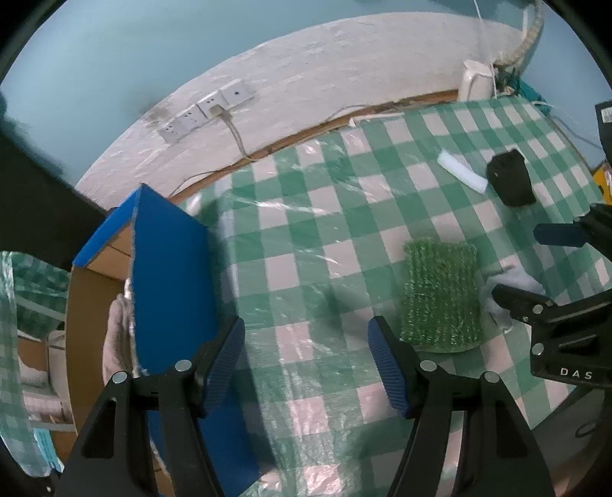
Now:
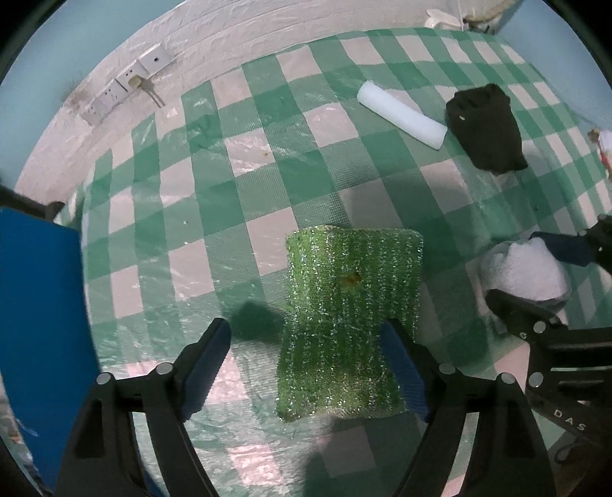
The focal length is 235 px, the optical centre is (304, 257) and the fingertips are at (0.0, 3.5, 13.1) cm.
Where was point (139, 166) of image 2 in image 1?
[285, 184]
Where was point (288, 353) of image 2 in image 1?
[410, 304]
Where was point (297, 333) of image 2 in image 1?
[413, 293]
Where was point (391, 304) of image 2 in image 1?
[462, 280]
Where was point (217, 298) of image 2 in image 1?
[363, 276]
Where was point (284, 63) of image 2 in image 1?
[389, 129]
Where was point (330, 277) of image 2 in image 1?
[430, 264]
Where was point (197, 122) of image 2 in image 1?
[334, 162]
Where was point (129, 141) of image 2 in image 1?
[270, 164]
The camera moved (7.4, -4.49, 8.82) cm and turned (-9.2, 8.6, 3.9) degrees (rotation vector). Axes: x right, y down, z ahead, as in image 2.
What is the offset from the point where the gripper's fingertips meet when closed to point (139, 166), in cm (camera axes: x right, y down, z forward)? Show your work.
Same point in image 1: (285, 184)
Lens distortion: too large to triangulate
Estimated depth ≈ 15.3 cm
Right of the camera ≈ -14.1 cm
Down from the camera ≈ -7.8 cm
From the fingertips = (right, down, depth) − fingertips = (-14.1, -7.8, 15.3) − (0.0, 3.5, 13.1) = (-14.1, -11.3, 2.2) cm
Would the fingertips close on that exact spot? no
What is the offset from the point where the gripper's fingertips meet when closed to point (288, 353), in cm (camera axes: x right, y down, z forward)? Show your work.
Same point in image 1: (410, 304)
Lens distortion: small
Without the rotation = (410, 304) rotated by (9.2, -8.6, -3.9) degrees = (370, 259)
Disparity in y = 259 − 353 = -94 px
Pixels from centre = 259 − 257 = 2 px
Depth = (focal length × move down − pixels from centre × move ahead) ÷ disparity = (235 × (-4.49) − 2 × 8.82) ÷ (-94) = (-1055.15 − 17.64) ÷ (-94) = -1072.79 ÷ (-94) = 11.4 cm
Right of the camera ≈ -0.8 cm
Down from the camera ≈ 5.0 cm
From the fingertips = (right, down, depth) − fingertips = (-0.8, 5.0, 11.4) − (0.0, 3.5, 13.1) = (-0.8, 1.5, -1.7) cm
Would the fingertips close on that exact spot? maybe
